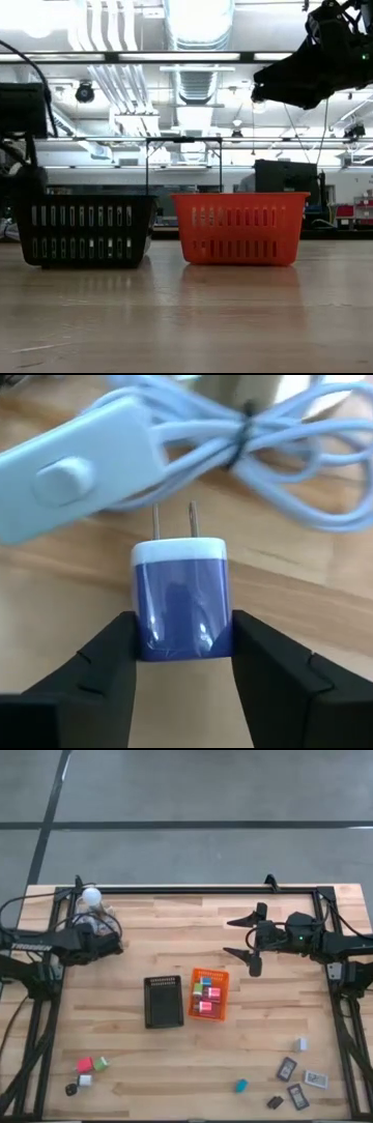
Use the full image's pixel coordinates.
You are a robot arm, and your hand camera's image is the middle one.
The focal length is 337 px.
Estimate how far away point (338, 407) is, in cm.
14.2
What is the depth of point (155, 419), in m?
0.114
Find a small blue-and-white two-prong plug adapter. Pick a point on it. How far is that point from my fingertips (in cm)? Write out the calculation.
Where the fingertips would meet: pixel (186, 623), depth ≈ 11.0 cm
Small blue-and-white two-prong plug adapter: pixel (181, 599), depth ≈ 9.4 cm
Forward = object depth − fingertip depth = 9.4 − 11.0 = -1.6 cm
Right of the fingertips ≈ -0.3 cm
Down from the fingertips ≈ -0.9 cm
Distance = √(forward² + right² + down²) = √((-1.6)² + (-0.3)² + (-0.9)²) = 1.9 cm
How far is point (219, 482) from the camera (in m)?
0.135
